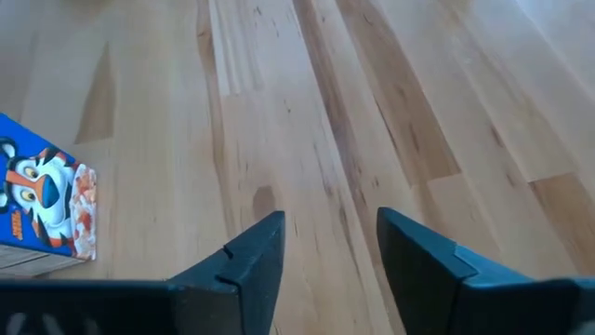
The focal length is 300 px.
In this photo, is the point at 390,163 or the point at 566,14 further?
the point at 566,14

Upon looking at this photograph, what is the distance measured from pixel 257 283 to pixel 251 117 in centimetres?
20.5

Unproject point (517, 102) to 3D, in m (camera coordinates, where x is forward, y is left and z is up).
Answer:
(0.258, -0.185, 0.055)

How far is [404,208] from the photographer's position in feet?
0.727

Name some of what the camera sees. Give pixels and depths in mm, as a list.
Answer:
- blue box (42, 209): 177 mm
- table (330, 247): 212 mm

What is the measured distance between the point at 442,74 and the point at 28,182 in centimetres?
31.7

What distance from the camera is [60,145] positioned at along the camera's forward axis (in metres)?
0.254

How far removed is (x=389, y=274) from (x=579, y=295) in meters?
0.060

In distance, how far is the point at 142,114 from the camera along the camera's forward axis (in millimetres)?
264

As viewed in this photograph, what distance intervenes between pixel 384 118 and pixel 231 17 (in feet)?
0.635

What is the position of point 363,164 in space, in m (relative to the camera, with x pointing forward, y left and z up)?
(0.238, -0.048, 0.002)

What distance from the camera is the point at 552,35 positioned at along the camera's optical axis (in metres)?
0.289

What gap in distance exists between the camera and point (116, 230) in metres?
0.221

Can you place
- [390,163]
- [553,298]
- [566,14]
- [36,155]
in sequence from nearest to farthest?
[553,298], [36,155], [390,163], [566,14]

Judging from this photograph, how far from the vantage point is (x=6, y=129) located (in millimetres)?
167

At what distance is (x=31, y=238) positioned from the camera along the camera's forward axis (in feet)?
0.545

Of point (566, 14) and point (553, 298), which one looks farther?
point (566, 14)

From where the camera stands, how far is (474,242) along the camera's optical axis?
21.0 centimetres
